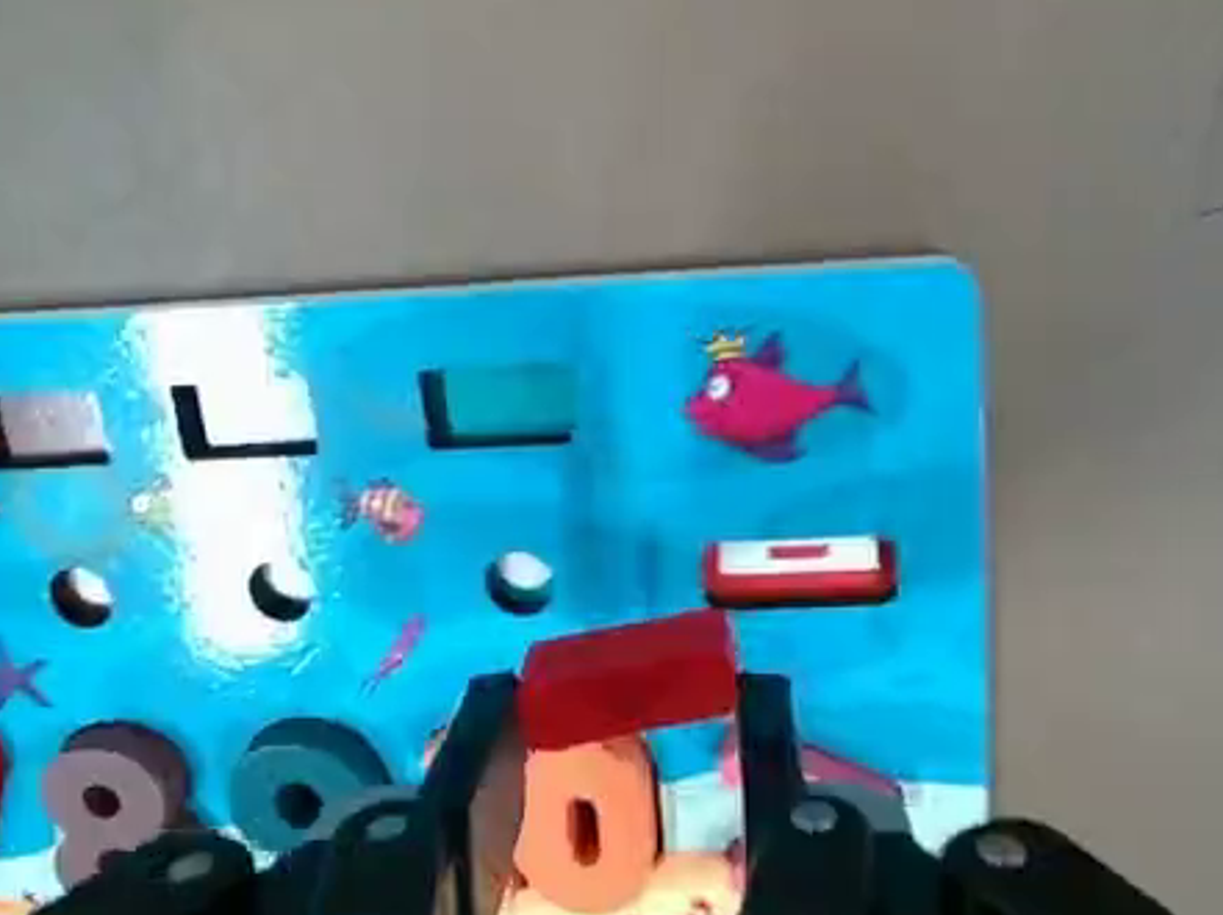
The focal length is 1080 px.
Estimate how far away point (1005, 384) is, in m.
0.18
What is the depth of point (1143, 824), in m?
0.20
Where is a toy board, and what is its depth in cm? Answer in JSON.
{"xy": [170, 564], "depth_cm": 19.3}
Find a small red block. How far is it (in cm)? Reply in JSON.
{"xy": [600, 686], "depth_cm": 14.4}
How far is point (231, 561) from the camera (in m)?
0.19
